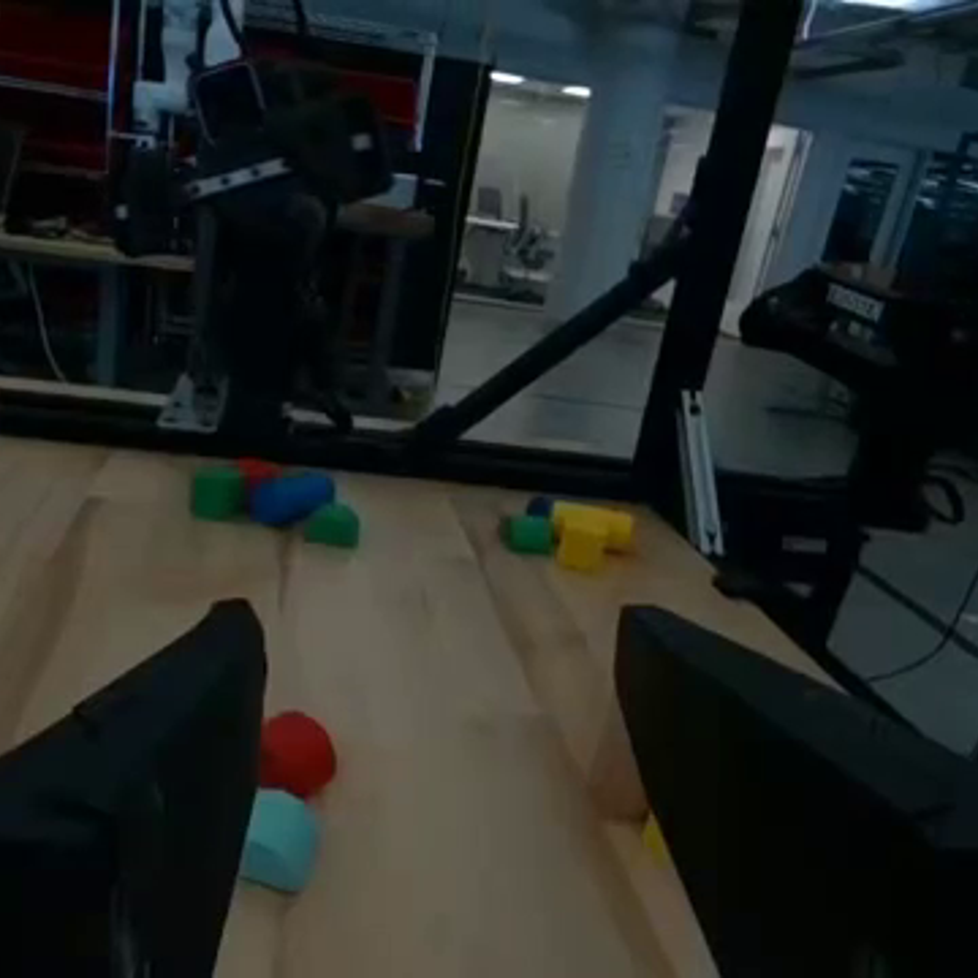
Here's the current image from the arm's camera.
<question>Is the light blue half-round block located at <281, 819> within 300 mm of the gripper's fingertips in a straight line? Yes or no?</question>
<answer>yes</answer>
<question>is the robot hand on the right or left of the red cylinder located at <300, 762> in this shot?</question>
<answer>right</answer>
